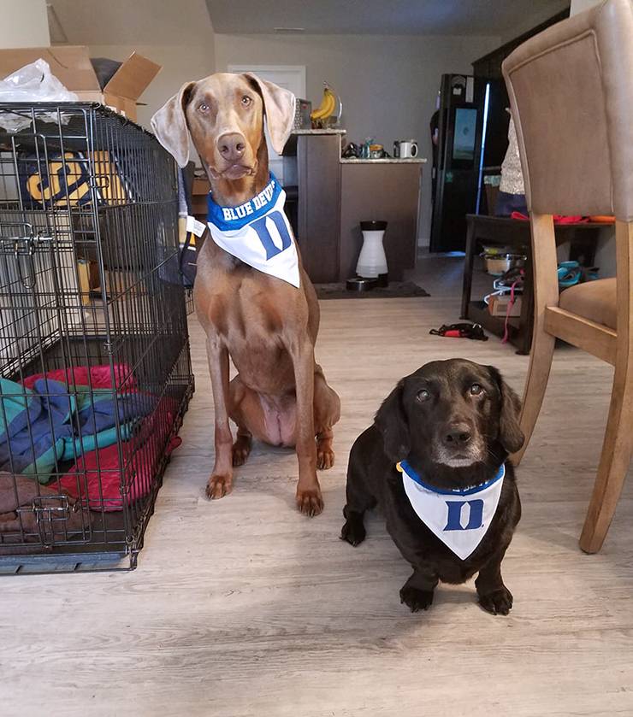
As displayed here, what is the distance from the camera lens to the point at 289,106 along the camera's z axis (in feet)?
5.19

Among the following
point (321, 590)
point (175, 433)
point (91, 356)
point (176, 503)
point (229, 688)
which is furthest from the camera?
point (91, 356)

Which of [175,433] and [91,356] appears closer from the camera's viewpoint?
[175,433]

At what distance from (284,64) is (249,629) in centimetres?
808

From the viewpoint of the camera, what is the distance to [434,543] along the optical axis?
1118 millimetres

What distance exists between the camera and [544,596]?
1228mm

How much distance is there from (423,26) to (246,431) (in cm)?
715

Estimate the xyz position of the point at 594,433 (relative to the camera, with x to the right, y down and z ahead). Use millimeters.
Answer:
(990, 269, 2025)

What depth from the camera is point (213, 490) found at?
5.45ft

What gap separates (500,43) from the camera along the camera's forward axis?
7.79 m

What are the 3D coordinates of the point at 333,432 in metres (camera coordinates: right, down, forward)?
(0.06, 0.27, 2.09)

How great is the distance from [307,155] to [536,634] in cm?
447

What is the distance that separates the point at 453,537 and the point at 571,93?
104 cm

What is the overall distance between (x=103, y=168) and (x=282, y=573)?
1.13m

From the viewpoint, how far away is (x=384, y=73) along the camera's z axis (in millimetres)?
7855

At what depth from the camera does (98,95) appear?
2834 millimetres

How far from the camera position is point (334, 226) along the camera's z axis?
5102mm

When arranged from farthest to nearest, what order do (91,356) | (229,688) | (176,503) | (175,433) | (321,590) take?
(91,356)
(175,433)
(176,503)
(321,590)
(229,688)

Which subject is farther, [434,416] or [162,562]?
[162,562]

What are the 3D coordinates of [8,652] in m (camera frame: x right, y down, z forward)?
(-0.60, 0.57, 1.10)

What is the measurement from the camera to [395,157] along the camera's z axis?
5.40m

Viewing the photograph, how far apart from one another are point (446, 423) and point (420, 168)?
4643 mm
